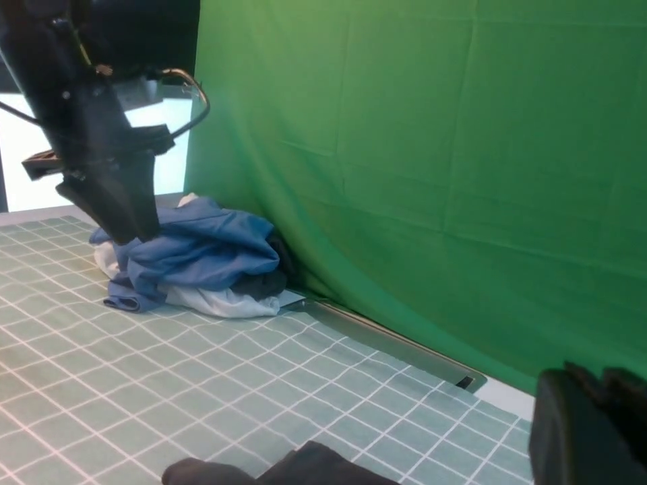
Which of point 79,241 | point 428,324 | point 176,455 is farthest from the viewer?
point 79,241

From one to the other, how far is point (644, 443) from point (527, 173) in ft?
2.11

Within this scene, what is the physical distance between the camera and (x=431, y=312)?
799mm

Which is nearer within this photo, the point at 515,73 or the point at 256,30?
the point at 515,73

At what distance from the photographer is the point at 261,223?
2.844ft

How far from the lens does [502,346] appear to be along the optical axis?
0.74 m

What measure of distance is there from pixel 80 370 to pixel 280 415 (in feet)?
0.71

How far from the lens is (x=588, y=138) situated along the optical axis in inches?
25.25

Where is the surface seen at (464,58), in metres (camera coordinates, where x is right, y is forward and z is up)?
(0.164, 0.712, 0.216)

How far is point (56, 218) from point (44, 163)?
59.3 cm

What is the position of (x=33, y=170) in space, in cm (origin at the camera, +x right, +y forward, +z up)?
(-24.3, 53.5, 6.0)

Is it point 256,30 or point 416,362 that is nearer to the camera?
point 416,362

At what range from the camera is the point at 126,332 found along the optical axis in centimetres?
73.9

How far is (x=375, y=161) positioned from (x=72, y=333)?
1.395 ft

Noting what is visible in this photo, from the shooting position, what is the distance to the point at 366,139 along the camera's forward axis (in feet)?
2.67

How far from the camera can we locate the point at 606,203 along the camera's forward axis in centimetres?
64.1

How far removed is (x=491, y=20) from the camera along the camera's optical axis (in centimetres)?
68.4

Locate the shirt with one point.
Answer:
(296,469)
